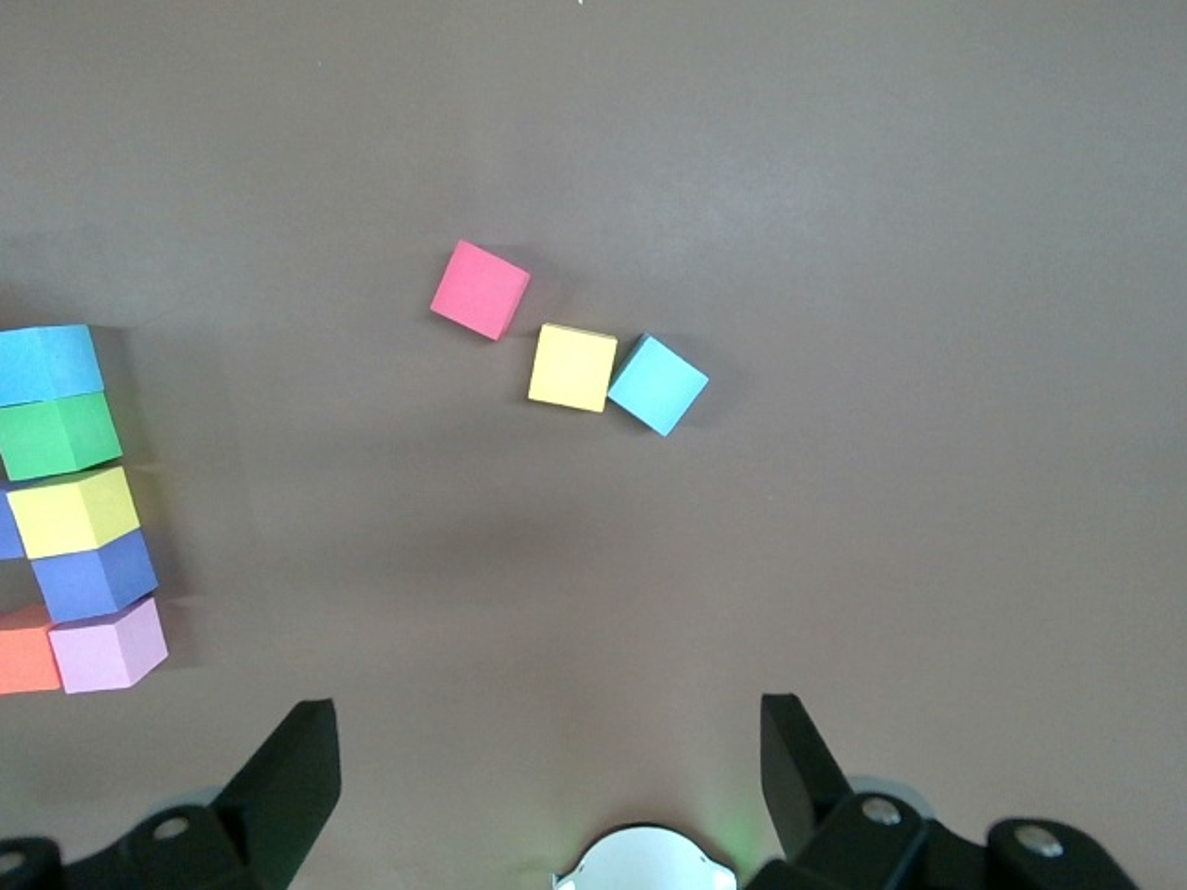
In the robot's view, is the pale yellow block at pixel column 575, row 360 wider than 10cm?
A: No
B: Yes
A
As the frame is displayed, does the green block at pixel column 51, row 436 sit down or up from the red-pink block at pixel column 479, row 292?
A: down
B: up
A
If the green block at pixel column 51, row 436 stays put, which way does the red-pink block at pixel column 479, row 292 go to reach it, right or left?
A: right
B: left
B
Which direction, right or left, gets the blue cube at pixel column 657, row 384 over to the green block at pixel column 51, row 436?
A: left
B: right
A
If you use the green block at pixel column 51, row 436 as a reference, is the pale yellow block at pixel column 575, row 360 on the left or the right in the photo?
A: left
B: right
B
